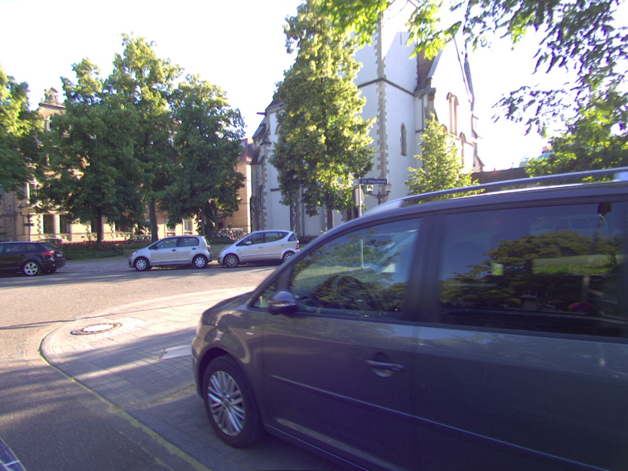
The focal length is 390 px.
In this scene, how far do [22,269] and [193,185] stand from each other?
8.53 m

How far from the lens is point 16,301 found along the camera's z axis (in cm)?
938

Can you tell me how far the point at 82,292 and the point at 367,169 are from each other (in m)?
15.5

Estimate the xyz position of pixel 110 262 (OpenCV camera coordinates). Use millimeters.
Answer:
(-11065, 1431, 20630)

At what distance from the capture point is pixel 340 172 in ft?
70.3

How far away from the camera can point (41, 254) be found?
15222 millimetres

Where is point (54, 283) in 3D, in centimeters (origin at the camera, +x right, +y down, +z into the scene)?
(-848, 154, 1233)

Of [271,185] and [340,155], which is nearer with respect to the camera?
[340,155]

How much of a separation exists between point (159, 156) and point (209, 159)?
56.4 feet

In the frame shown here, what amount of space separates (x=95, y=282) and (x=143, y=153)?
2914 cm

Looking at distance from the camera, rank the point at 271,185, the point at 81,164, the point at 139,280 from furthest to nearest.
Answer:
the point at 271,185 > the point at 81,164 > the point at 139,280

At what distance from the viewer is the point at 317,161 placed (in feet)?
74.5

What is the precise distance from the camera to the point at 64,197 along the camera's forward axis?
71.4ft

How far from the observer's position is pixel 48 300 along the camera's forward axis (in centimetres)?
957

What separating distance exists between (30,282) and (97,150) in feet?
41.8

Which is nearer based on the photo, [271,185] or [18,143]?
[18,143]

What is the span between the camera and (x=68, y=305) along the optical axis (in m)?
8.84

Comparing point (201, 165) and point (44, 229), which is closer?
point (201, 165)

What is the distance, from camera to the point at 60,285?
469 inches

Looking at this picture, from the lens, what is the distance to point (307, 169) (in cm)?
2447

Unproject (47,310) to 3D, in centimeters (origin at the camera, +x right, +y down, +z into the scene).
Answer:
(-578, 159, 817)

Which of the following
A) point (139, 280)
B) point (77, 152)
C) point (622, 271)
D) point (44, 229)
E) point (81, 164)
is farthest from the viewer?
point (44, 229)

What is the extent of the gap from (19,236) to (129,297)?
47404mm
